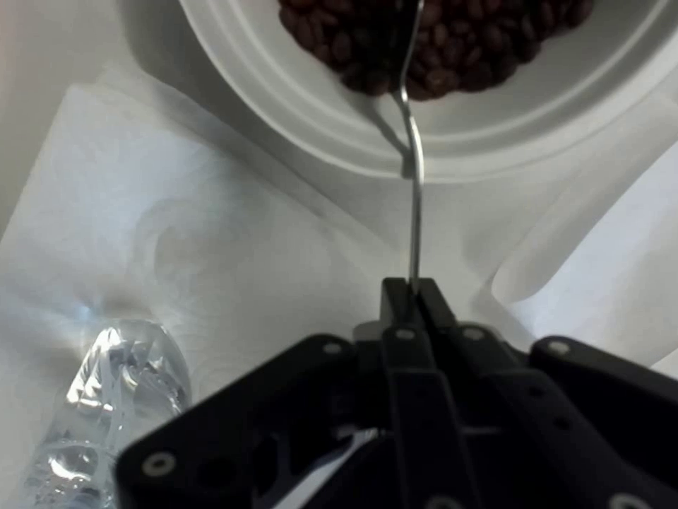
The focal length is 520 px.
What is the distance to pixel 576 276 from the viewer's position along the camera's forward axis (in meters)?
0.23

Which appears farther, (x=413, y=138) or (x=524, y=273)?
(x=524, y=273)

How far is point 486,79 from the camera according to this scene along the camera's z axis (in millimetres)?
189

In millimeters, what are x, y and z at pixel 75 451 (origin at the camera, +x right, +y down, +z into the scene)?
(-107, 80, 205)

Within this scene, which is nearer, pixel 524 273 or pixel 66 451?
pixel 66 451

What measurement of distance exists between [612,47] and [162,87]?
0.17m

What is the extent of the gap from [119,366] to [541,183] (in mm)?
205

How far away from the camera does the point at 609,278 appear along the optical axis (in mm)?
229

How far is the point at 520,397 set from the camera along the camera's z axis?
0.320 ft

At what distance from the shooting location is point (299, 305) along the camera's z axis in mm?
234

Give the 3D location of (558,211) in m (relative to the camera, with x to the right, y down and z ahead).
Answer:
(0.093, -0.018, 0.225)

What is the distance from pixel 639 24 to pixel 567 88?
1.07 inches

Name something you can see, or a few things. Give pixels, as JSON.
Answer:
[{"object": "cake knife", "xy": [417, 191]}]

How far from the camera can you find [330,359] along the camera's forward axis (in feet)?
0.38

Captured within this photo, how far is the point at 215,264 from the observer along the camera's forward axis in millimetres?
232

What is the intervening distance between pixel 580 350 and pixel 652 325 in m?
0.14

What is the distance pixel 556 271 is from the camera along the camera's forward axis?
0.22 metres

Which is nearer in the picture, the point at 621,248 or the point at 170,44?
the point at 170,44
